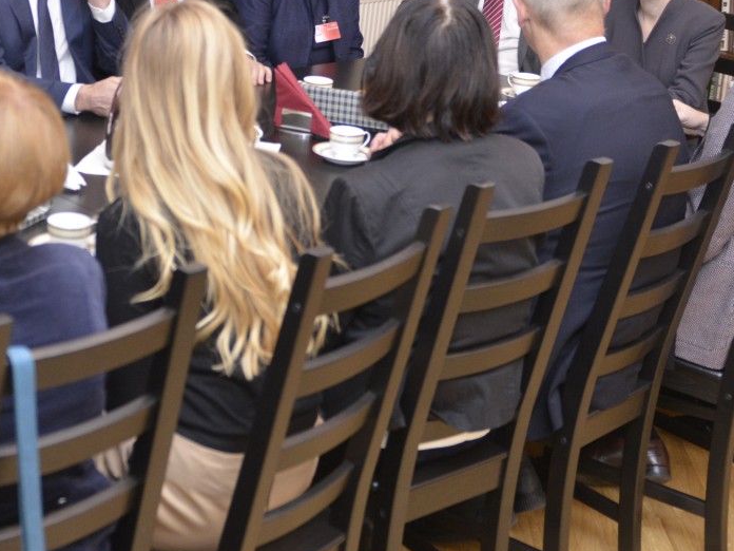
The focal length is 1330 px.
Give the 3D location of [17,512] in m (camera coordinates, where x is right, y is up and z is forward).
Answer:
(-0.44, -0.30, 1.67)

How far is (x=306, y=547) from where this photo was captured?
85.7 inches

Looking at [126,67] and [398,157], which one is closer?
[126,67]

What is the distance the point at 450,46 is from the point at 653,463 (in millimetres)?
1570

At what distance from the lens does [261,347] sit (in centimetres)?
195

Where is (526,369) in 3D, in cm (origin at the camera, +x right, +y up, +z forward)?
(28, -16, 252)

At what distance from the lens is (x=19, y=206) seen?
5.14 feet

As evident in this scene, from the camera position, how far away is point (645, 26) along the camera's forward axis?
4008 millimetres

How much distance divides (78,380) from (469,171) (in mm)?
940

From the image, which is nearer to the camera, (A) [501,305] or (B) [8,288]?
(B) [8,288]

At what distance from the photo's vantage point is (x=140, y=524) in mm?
1805

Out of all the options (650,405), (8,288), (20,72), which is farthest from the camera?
(20,72)

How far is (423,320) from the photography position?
221cm

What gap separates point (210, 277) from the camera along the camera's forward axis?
186 cm

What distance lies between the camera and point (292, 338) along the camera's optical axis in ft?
5.90

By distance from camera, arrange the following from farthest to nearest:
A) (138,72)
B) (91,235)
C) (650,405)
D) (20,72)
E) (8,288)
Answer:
(20,72) → (650,405) → (91,235) → (138,72) → (8,288)

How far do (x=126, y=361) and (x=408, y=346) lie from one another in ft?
2.06

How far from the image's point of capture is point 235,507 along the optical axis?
6.37 ft

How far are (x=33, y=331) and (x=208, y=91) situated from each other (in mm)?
464

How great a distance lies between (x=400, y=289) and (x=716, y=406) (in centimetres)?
132

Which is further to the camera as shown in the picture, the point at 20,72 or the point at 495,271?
the point at 20,72

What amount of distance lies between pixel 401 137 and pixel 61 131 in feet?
3.13

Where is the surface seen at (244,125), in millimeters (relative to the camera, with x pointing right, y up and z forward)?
(-179, 219, 1938)
